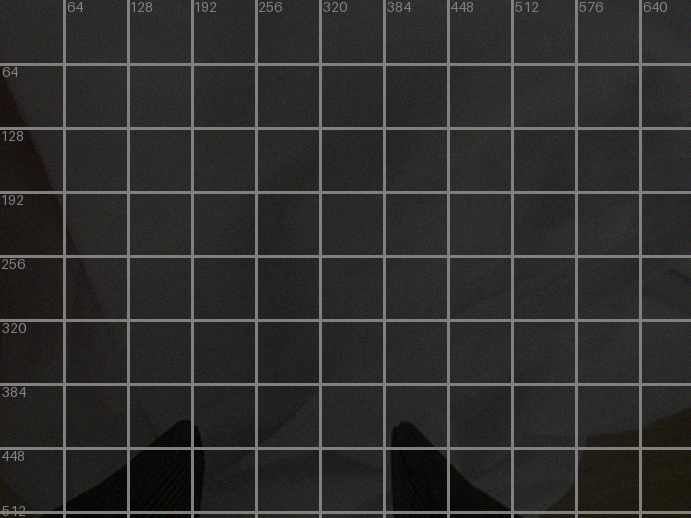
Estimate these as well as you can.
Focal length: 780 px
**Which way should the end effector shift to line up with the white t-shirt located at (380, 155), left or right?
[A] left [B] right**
B

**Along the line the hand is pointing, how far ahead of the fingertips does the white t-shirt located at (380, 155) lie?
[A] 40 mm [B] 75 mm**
B

